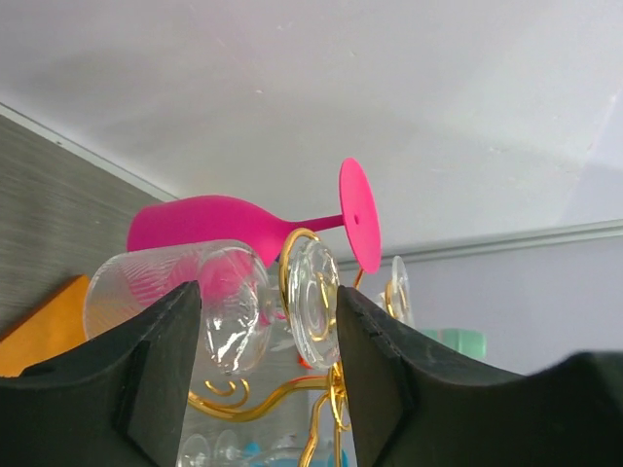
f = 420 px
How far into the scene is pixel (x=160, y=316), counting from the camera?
10.0 centimetres.

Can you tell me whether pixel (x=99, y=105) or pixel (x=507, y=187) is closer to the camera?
Pixel (x=99, y=105).

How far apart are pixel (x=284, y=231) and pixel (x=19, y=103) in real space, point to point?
34.2 centimetres.

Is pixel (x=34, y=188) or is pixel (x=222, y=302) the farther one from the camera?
Pixel (x=34, y=188).

